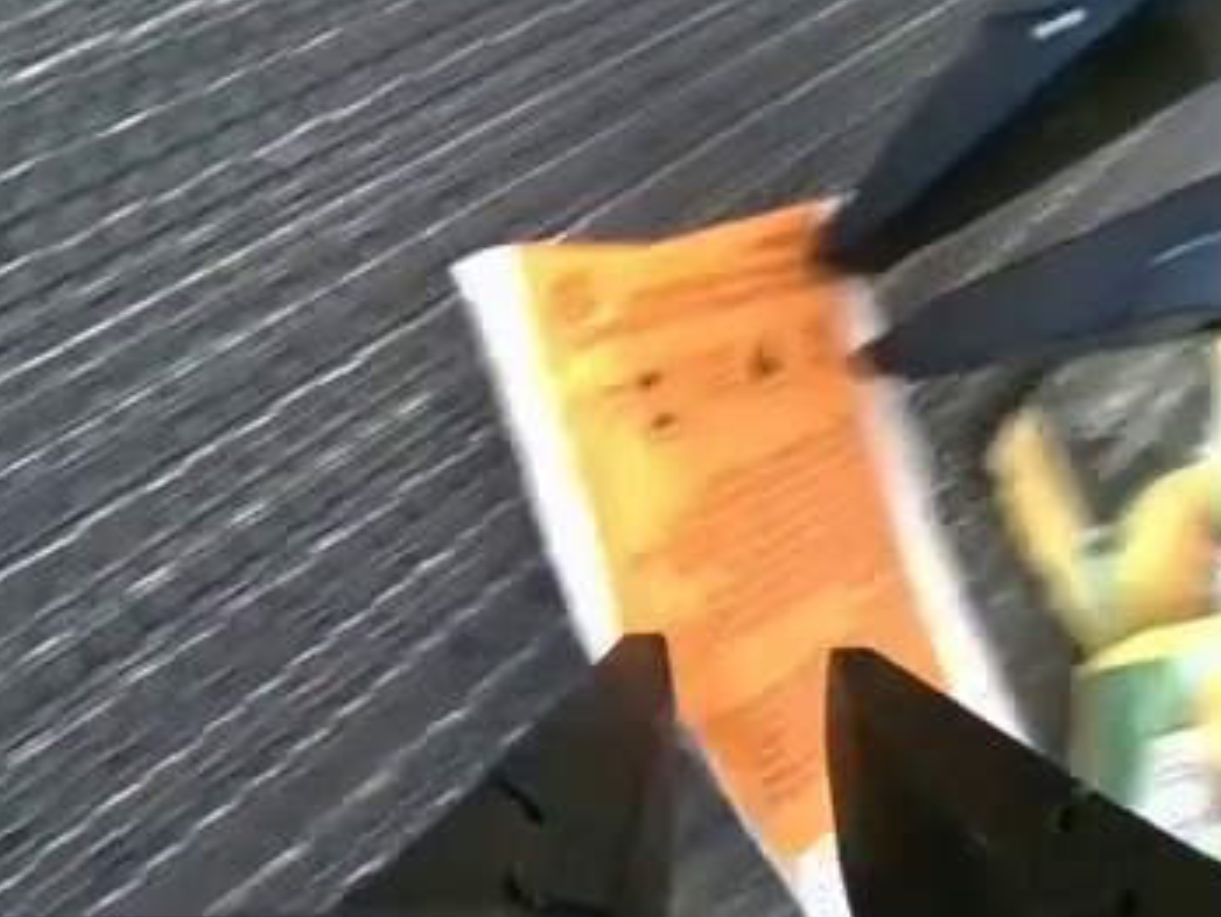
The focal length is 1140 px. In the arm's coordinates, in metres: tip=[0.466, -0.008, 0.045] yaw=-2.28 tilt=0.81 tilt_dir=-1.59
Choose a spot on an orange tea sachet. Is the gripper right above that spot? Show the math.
Orange tea sachet: pixel (704, 470)
Going straight down, the gripper lands at: (619, 685)
Error right in the image ≈ 0.009 m
Error up in the image ≈ 0.025 m
Image right, in the arm's axes = (cos(yaw), sin(yaw)) = (cos(-2.28), sin(-2.28)) = (-0.651, -0.759)
Image up, in the arm's axes = (-sin(yaw), cos(yaw)) = (0.759, -0.651)
Move = error right × image right + error up × image up = 0.009 × (-0.651, -0.759) + 0.025 × (0.759, -0.651) = (0.013, -0.023) m
New position = tip + move = (0.466, -0.008) + (0.013, -0.023) = (0.479, -0.031) m
Length of the move = √(0.013² + (-0.023)²) = 0.026 m
Lined up (within 0.02 m)? 0.026 ≥ 0.02, so no
